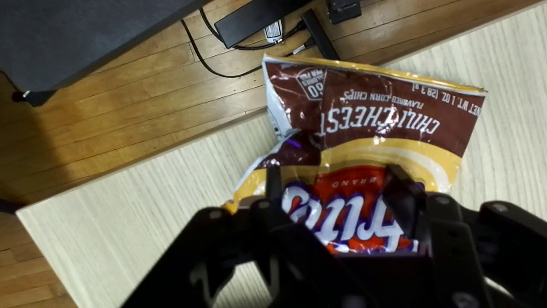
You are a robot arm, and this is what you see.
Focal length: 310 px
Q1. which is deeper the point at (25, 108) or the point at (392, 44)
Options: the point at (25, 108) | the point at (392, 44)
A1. the point at (25, 108)

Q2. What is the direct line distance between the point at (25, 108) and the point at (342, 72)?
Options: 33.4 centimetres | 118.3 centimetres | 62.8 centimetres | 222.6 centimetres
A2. 118.3 centimetres

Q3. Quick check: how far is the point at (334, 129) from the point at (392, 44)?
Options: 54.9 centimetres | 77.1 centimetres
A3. 77.1 centimetres

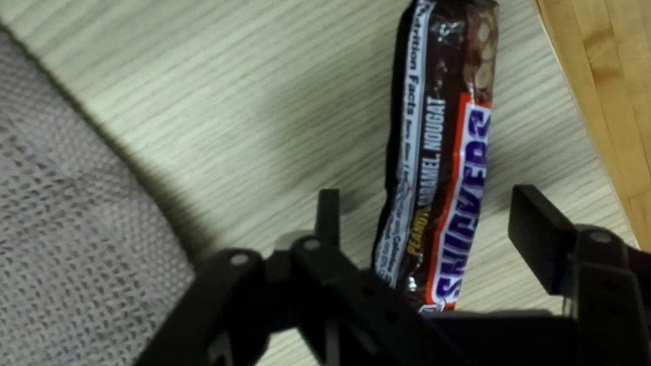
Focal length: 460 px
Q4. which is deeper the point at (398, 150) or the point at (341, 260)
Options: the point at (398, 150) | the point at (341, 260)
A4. the point at (398, 150)

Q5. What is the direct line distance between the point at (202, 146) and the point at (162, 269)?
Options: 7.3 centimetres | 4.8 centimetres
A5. 4.8 centimetres

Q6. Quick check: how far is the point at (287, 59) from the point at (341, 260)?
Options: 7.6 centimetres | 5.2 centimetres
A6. 7.6 centimetres

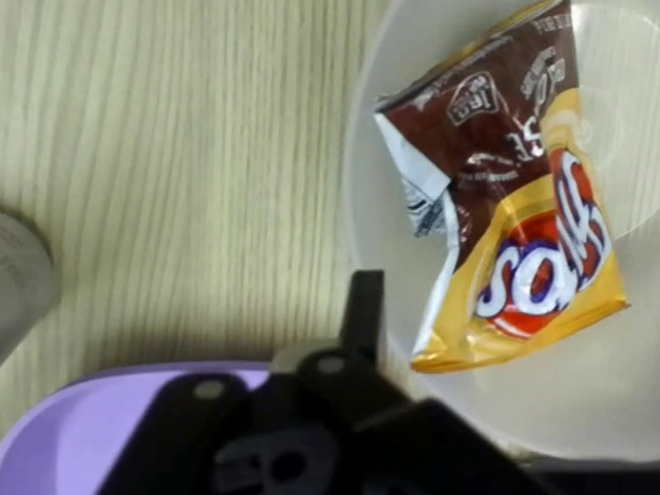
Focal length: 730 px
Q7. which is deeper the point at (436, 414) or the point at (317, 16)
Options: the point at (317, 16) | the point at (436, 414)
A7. the point at (317, 16)

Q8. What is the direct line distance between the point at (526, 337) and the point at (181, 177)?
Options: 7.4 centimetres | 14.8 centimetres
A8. 14.8 centimetres

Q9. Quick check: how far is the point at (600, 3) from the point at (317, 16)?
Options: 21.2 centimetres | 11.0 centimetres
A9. 11.0 centimetres

